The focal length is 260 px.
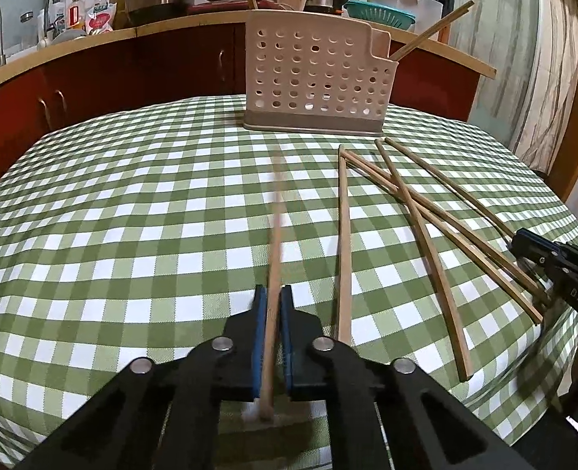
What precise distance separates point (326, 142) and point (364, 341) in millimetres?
225

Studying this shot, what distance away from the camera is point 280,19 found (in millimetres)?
198

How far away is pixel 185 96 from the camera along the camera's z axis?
2.364ft

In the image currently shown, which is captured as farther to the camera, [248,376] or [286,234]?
[286,234]

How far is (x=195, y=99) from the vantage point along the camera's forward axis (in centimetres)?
39.9

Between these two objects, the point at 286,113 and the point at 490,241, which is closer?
the point at 490,241

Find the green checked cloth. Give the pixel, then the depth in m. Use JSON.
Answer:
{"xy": [126, 231], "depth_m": 0.154}

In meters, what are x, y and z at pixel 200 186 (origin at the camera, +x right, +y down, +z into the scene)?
(-0.072, -0.040, 0.200)

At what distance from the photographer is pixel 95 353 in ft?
0.306

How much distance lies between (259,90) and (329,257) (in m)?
0.213

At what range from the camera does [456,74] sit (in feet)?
1.725

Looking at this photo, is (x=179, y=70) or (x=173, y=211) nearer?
(x=173, y=211)

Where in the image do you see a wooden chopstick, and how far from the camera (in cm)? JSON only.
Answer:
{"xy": [274, 244], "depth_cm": 15.8}

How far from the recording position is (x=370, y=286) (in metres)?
0.144

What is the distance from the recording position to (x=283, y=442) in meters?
0.081

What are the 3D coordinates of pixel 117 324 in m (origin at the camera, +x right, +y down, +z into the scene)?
(-0.088, 0.047, 0.109)

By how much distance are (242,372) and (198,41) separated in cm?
84.5

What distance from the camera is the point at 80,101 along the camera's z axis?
1.502 feet

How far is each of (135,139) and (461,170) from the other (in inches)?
16.52
